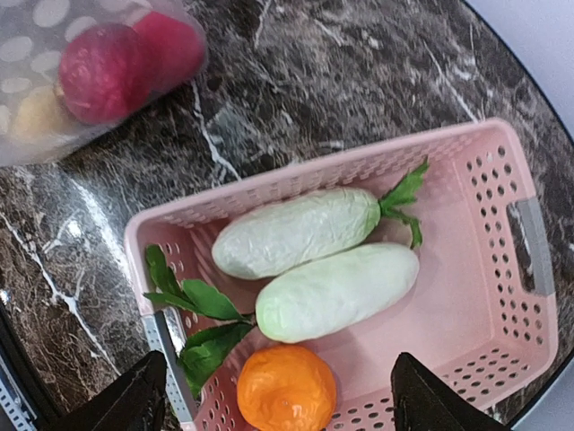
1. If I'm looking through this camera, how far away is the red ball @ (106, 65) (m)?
0.157 metres
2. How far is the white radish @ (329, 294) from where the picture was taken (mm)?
203 millimetres
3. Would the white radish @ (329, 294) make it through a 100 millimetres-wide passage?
yes
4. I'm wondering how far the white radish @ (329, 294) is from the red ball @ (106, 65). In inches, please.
8.3 inches
